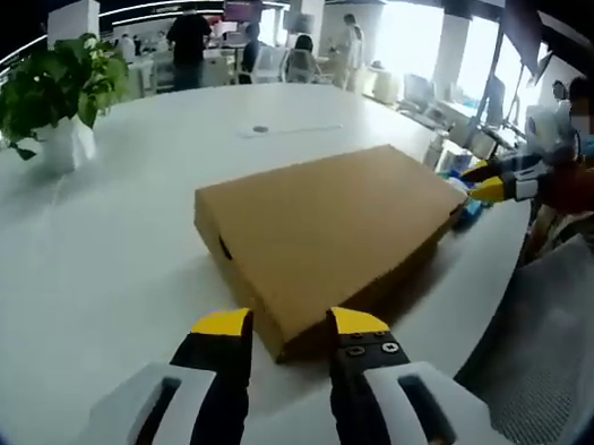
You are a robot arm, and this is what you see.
Question: What depth does the camera see point [274, 86] at? (in millimetres) Answer in a sentence.
Answer: Point [274, 86] sits about 975 mm away.

Question: distance camera point [394, 277]
(in millimetres) Answer in a sentence.
Answer: I'd estimate 202 mm.

Question: i need the depth for point [441, 58]
(in millimetres) Tell me briefly.
Answer: Somewhere near 3188 mm.

Question: Point [454, 85] — depth? (in millimetres) Tell me briefly.
Answer: Depth: 2870 mm.

Question: Which of point [252, 280] and point [297, 54] is at the greater distance from the camera? Tell me briefly.
Answer: Point [297, 54], by depth.

Question: What is the depth value of point [186, 142]? (in millimetres) Answer in a sentence.
Answer: The depth is 468 mm.

